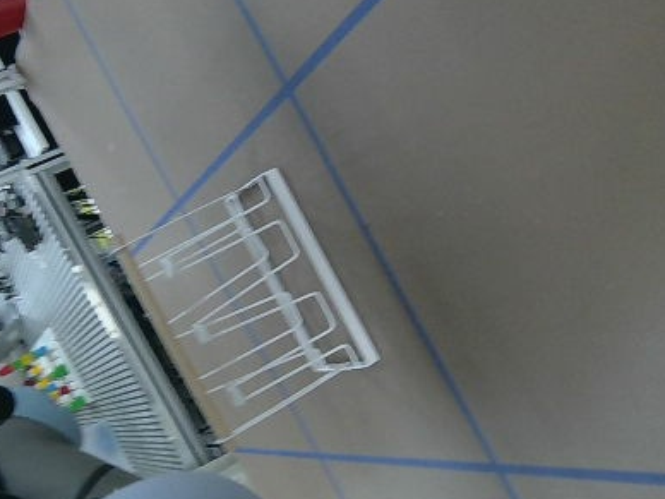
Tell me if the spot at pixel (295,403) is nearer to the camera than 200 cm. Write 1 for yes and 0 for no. 1
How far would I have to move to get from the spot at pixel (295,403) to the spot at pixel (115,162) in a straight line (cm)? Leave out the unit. 47.8
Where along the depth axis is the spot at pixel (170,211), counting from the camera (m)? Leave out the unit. 1.118
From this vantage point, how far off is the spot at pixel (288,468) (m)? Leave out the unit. 1.205
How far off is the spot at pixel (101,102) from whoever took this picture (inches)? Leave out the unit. 45.1
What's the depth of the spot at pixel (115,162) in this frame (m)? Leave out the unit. 1.219
